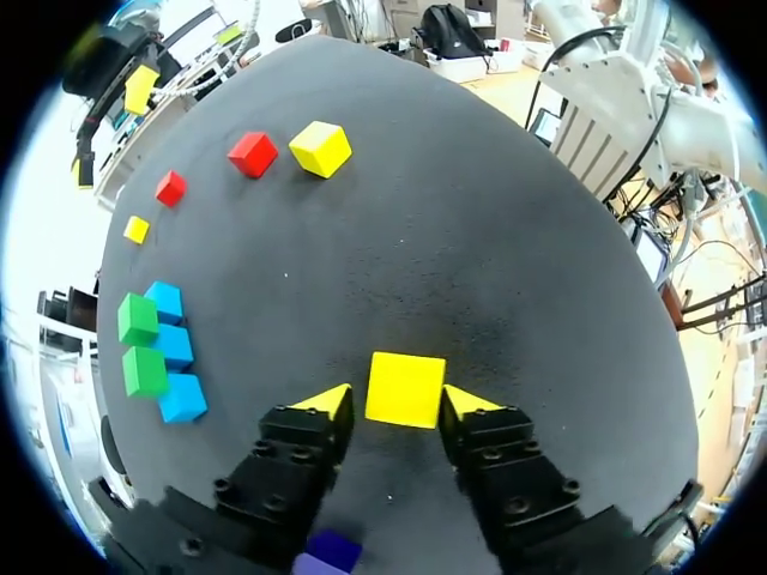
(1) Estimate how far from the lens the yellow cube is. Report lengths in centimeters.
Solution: 9.3 cm from the camera.
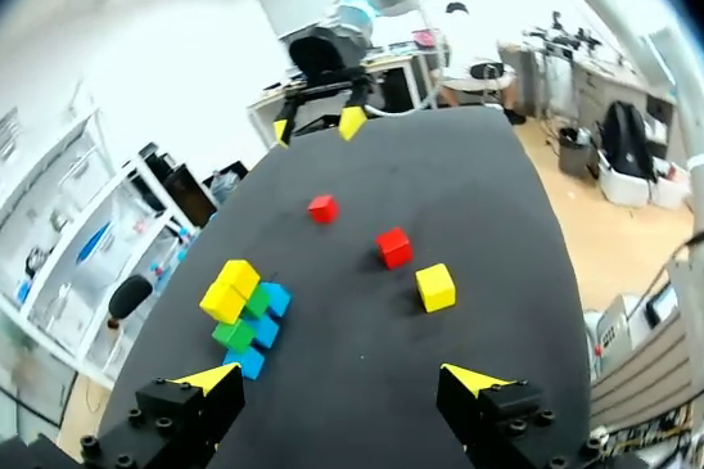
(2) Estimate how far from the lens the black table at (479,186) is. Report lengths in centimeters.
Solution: 34.7 cm from the camera.
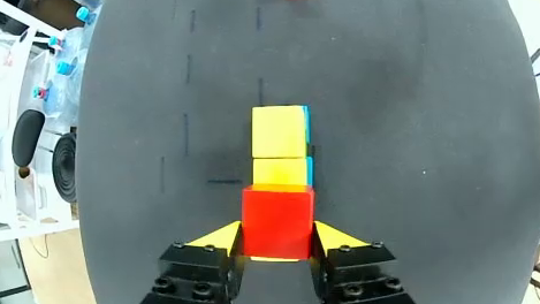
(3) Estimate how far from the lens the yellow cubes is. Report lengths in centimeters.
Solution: 14.2 cm from the camera.
